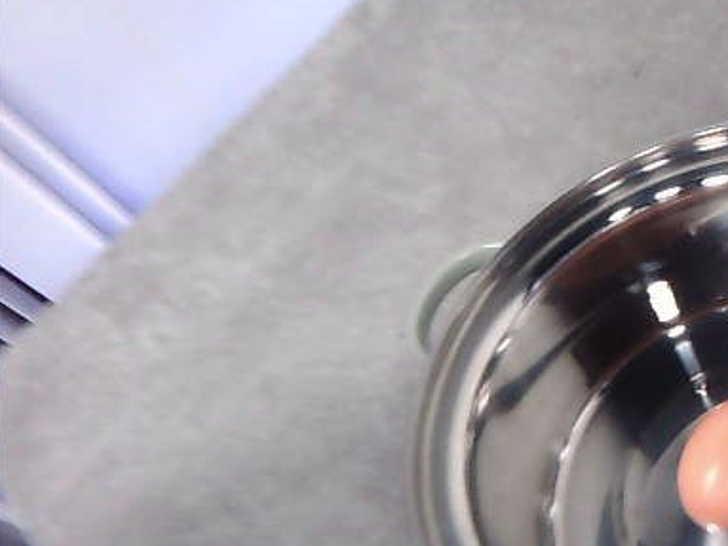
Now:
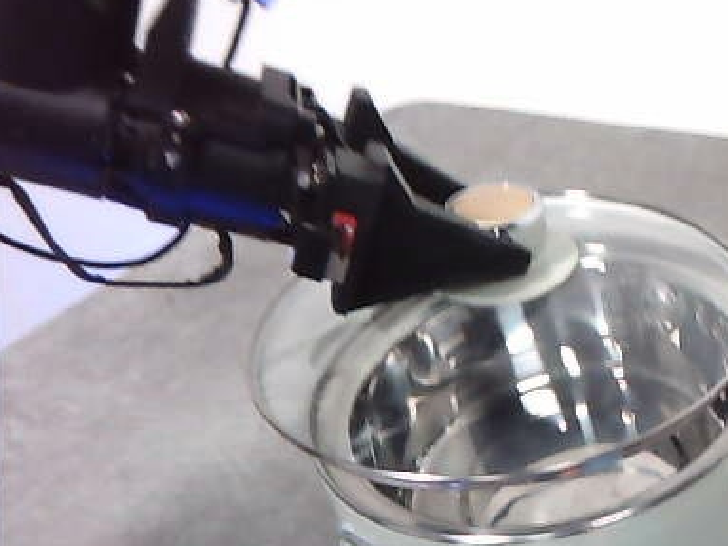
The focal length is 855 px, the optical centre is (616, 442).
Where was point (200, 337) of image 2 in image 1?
[336, 197]
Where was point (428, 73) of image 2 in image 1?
out of view
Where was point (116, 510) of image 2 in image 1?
[261, 436]
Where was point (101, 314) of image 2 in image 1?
[238, 164]
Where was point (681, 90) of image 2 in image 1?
out of view
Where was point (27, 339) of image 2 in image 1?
[168, 195]
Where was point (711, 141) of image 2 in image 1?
out of view
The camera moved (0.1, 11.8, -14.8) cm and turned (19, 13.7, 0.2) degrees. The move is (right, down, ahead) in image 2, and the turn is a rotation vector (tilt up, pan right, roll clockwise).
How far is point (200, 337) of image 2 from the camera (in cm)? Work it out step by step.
Match in image 1: (336, 197)
Lens distortion: small
With the camera's turn undone = (336, 197) rotated by (-19, -13.7, -0.2) degrees = (101, 479)
Disparity in y = 479 − 337 = 142 px
Pixels from centre = 479 − 442 = 37 px
Depth = (focal length × move down − pixels from centre × move ahead) ÷ disparity = (855 × 11.8 − 37 × (-14.8)) ÷ 142 = (10089 − (-547.6)) ÷ 142 = 10636.6 ÷ 142 = 74.9 cm
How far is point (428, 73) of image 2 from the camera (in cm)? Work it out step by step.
Match in image 1: out of view, so can't triangulate
Depth by eye ≈ 104.2 cm
